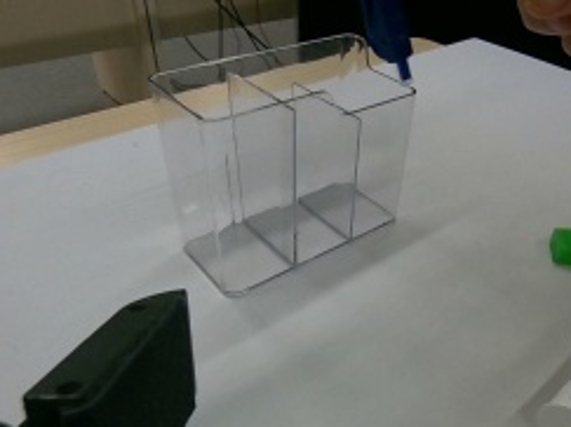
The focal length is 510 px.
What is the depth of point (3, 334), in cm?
24.6
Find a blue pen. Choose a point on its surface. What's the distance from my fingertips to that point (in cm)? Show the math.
Where the fingertips would meet: pixel (391, 310), depth ≈ 11.2 cm
Blue pen: pixel (388, 36), depth ≈ 20.1 cm
Ahead = object depth − fingertip depth = 20.1 − 11.2 = 8.9 cm
Right of the fingertips ≈ 0.7 cm
Down from the fingertips ≈ -10.4 cm
Total distance = √(ahead² + right² + down²) = √(8.9² + 0.7² + (-10.4)²) = 13.7 cm
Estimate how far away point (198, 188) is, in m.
0.241
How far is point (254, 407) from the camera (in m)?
0.223
